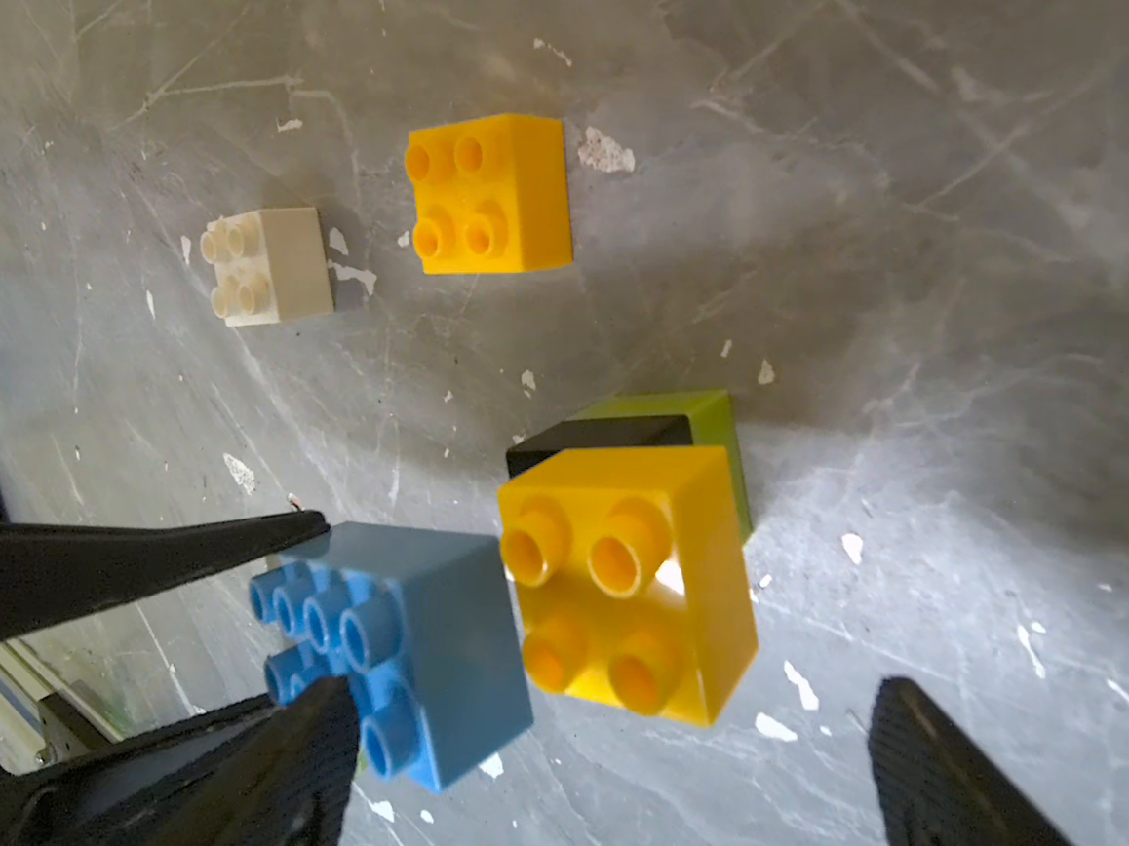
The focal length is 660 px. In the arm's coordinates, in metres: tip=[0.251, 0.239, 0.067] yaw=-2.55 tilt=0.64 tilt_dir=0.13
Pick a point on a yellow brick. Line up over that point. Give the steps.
Yellow brick: pixel (626, 580)
Spot straight below the gripper: (610, 707)
Offset right in the picture ≈ 0.003 m
Offset up in the picture ≈ 0.021 m
Picture right, in the arm's axes = (cos(yaw), sin(yaw)) = (cos(-2.55), sin(-2.55)) = (-0.830, -0.558)
Picture up, in the arm's axes = (-sin(yaw), cos(yaw)) = (0.558, -0.830)
Move = offset right × picture right + offset up × picture up = 0.003 × (-0.830, -0.558) + 0.021 × (0.558, -0.830) = (0.009, -0.019) m
New position = tip + move = (0.251, 0.239) + (0.009, -0.019) = (0.260, 0.220) m
Length of the move = √(0.009² + (-0.019)²) = 0.021 m
Already lined up (within 0.02 m)? 0.021 ≥ 0.02, so no
